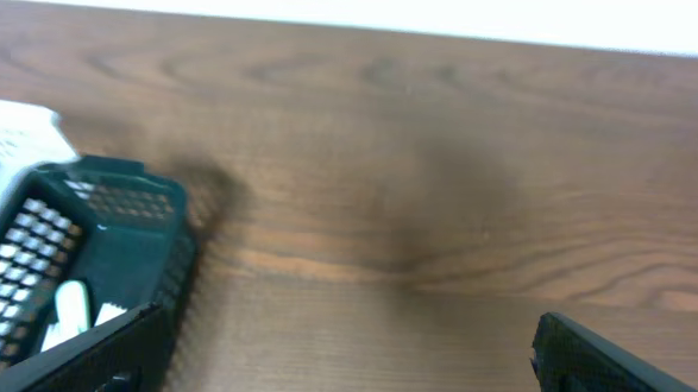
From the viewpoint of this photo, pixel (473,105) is 45 cm away.
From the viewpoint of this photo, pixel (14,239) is 28 cm away.
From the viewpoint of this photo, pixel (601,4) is 45 cm away.
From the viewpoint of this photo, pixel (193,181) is 39 cm away.
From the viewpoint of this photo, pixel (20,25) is 49 cm away.
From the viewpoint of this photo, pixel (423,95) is 46 cm away.
